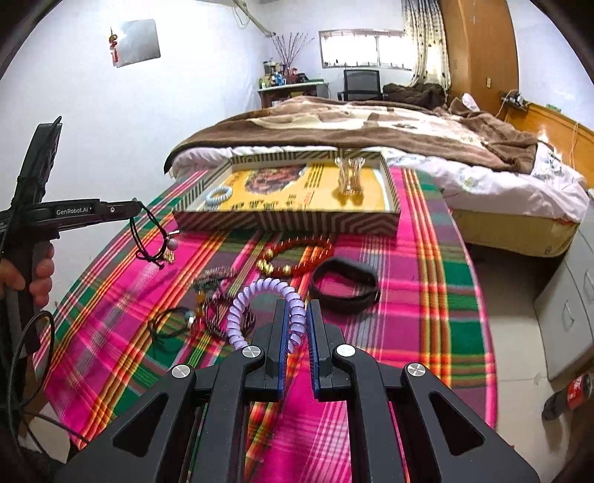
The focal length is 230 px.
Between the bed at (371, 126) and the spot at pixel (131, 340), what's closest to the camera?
spot at pixel (131, 340)

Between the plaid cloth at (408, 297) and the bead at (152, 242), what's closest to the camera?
plaid cloth

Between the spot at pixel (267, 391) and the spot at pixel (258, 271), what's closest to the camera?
spot at pixel (267, 391)

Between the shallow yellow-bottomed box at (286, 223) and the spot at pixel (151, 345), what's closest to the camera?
spot at pixel (151, 345)

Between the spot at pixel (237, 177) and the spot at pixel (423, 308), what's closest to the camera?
spot at pixel (423, 308)

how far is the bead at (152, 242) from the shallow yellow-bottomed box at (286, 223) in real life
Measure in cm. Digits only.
22.5

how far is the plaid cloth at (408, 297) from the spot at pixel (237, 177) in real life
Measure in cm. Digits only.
39.6

